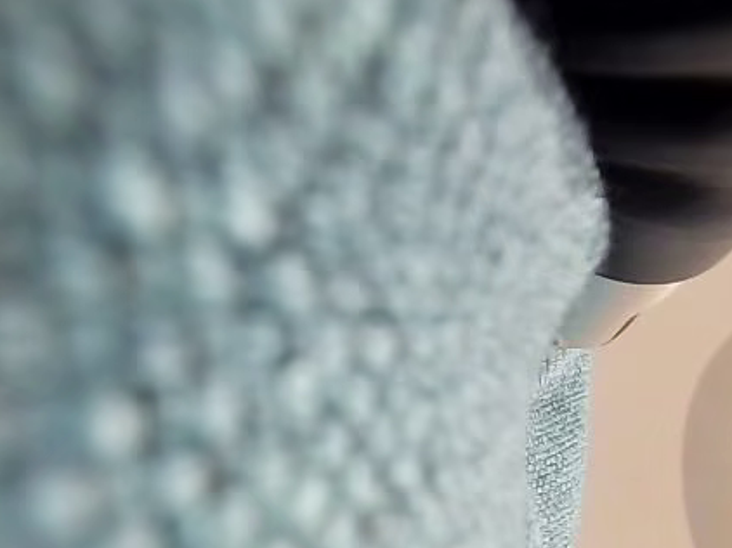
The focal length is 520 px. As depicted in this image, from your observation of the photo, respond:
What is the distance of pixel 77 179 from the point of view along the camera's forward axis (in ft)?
0.13

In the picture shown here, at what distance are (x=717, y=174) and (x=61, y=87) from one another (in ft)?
0.23

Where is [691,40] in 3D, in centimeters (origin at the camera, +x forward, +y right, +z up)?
(4.9, 3.1, 2.2)

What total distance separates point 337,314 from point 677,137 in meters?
0.05

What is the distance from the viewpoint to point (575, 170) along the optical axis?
2.87 inches

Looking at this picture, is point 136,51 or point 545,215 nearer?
point 136,51

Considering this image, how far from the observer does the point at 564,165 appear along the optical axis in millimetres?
71

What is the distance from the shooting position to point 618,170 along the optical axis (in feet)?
0.27

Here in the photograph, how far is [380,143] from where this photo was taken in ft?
0.15

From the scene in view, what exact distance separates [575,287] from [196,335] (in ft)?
0.20

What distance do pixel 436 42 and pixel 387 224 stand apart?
0.02m

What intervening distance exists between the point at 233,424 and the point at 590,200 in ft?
0.20

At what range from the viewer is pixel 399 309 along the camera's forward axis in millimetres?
48

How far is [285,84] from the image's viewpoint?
1.64 inches

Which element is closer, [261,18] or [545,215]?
[261,18]

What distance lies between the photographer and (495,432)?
0.06 metres

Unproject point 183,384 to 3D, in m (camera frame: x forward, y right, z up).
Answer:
(0.041, -0.014, -0.009)

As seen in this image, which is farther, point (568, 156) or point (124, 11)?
point (568, 156)

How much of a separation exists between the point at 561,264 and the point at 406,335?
1.43 inches

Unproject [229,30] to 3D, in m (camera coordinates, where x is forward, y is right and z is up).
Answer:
(0.040, -0.010, 0.019)

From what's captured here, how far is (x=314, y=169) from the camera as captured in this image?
0.04m
